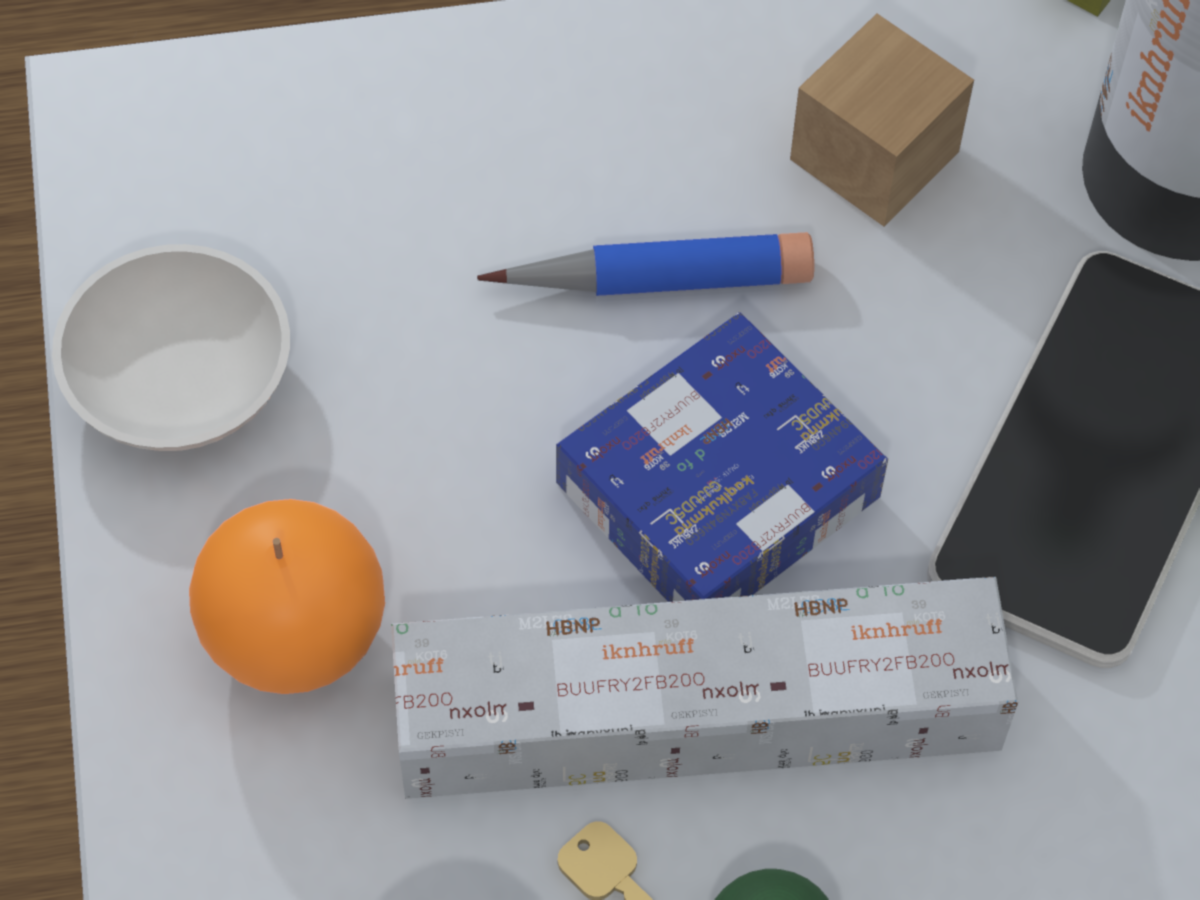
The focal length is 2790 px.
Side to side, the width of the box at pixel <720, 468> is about 3.4 inches.
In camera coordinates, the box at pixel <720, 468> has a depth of 36.8 inches.
